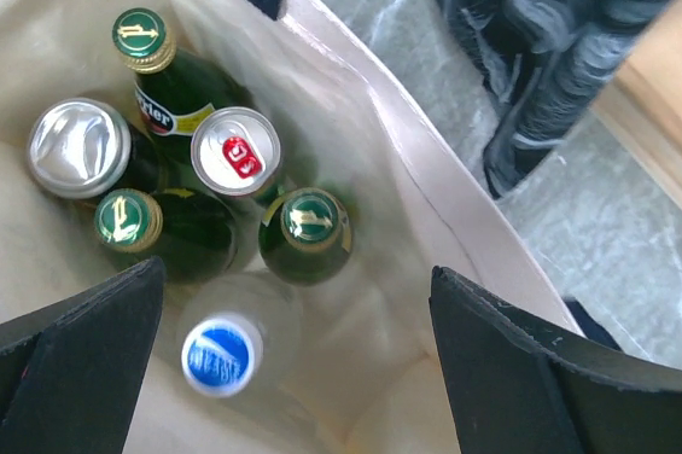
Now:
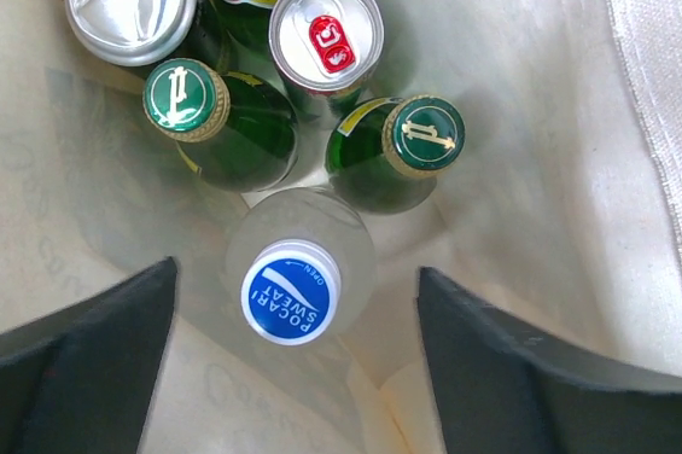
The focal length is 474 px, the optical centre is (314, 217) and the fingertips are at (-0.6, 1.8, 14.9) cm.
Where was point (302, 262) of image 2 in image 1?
[224, 328]
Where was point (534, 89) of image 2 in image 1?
[384, 177]
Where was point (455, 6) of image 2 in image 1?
[324, 125]
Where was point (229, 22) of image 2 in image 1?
[165, 148]
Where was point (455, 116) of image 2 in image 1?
[327, 203]
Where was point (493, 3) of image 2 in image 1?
[342, 123]
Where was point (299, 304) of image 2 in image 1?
[226, 362]
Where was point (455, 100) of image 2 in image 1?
[346, 185]
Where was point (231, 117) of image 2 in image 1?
[165, 226]
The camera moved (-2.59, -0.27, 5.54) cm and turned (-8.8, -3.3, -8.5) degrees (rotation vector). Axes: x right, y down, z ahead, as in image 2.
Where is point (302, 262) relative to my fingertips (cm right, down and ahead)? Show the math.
In image 1: (224, 328)
Lens distortion: small
Corrected for the turn = (224, 328) rotated by (8.8, 3.3, 8.5) degrees = (244, 241)
Shift in x = 244 - 302 = -58 px
Pixels from centre = 244 - 314 = -70 px
Depth = (focal length × move right - pixels from centre × move ahead) / shift = (474 × (-2.59) - (-70) × 5.54) / (-58) = (-1227.66 - (-387.8)) / (-58) = -839.86 / (-58) = 14.5 cm
Right of the camera = (x - centre x) × depth / focal length = (302 - 314) × 14.5 / 474 = -0.4 cm
Down from the camera = (y - centre y) × depth / focal length = (262 - 217) × 14.5 / 474 = 1.4 cm
From the fingertips = (right, down, depth) - fingertips = (-0.4, 1.4, 14.5) - (-0.6, 1.8, 14.9) = (0.2, -0.4, -0.4) cm
Would closing now pinch that exact spot? yes
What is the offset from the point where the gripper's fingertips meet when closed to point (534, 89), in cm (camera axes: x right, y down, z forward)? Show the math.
In image 1: (384, 177)
Lens distortion: small
Corrected for the turn = (384, 177) rotated by (8.8, 3.3, 8.5) degrees = (425, 115)
Shift in x = 425 - 534 = -109 px
Pixels from centre = 425 - 314 = 111 px
Depth = (focal length × move right - pixels from centre × move ahead) / shift = (474 × (-2.59) - 111 × 5.54) / (-109) = (-1227.66 - 614.94) / (-109) = -1842.6 / (-109) = 16.9 cm
Right of the camera = (x - centre x) × depth / focal length = (534 - 314) × 16.9 / 474 = 7.8 cm
Down from the camera = (y - centre y) × depth / focal length = (89 - 217) × 16.9 / 474 = -4.6 cm
From the fingertips = (right, down, depth) - fingertips = (7.8, -4.6, 16.9) - (-0.6, 1.8, 14.9) = (8.4, -6.4, 2.0) cm
Would closing now pinch that exact spot? no
